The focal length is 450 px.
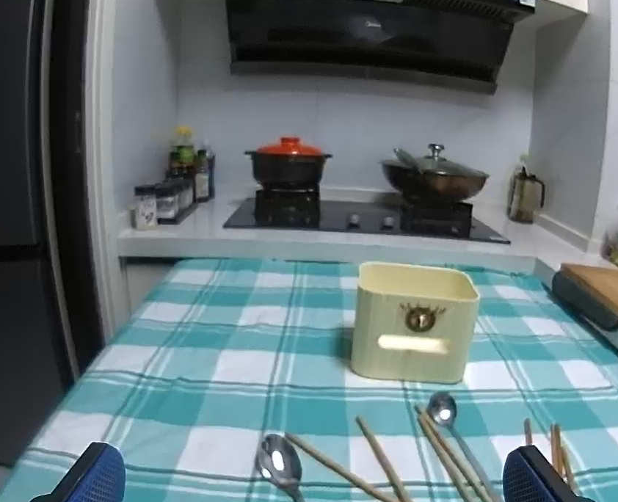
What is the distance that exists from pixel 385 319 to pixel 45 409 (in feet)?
3.510

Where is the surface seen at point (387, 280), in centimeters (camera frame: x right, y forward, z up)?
(11.8, 67.0, -4.3)

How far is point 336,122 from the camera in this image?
1.509 meters

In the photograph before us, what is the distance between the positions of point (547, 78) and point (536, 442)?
1.335 m

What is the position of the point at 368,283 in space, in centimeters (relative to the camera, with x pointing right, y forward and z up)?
(8.8, 66.7, -4.8)

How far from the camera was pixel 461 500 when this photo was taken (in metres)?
0.367

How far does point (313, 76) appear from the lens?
1.467 metres

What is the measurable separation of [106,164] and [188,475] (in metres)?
0.773

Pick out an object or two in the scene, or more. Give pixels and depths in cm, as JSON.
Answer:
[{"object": "checked tabletop", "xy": [183, 362], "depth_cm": 59.6}]

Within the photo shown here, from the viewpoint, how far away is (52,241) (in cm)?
95.4

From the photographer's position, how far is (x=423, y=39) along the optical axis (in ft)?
4.179

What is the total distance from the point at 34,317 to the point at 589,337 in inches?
50.21

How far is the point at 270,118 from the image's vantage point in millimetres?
1506

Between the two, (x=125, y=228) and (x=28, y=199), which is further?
(x=125, y=228)

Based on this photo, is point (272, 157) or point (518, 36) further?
point (518, 36)

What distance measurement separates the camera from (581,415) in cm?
49.1

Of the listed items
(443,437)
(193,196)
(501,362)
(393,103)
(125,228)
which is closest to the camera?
(443,437)

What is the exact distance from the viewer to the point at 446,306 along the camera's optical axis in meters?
0.544
